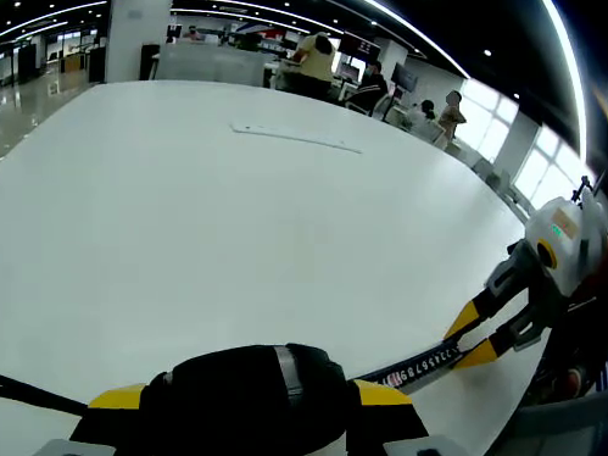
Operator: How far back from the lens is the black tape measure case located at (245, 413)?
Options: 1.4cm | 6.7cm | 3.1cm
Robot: 6.7cm
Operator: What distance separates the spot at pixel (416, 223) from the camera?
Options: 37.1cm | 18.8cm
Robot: 37.1cm
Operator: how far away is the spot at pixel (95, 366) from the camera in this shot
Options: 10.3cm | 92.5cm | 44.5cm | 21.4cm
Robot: 10.3cm
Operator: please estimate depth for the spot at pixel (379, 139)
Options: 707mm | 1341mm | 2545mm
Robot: 707mm
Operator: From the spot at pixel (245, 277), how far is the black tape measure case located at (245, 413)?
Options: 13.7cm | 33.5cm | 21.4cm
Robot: 13.7cm
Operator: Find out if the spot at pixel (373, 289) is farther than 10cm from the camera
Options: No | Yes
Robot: Yes
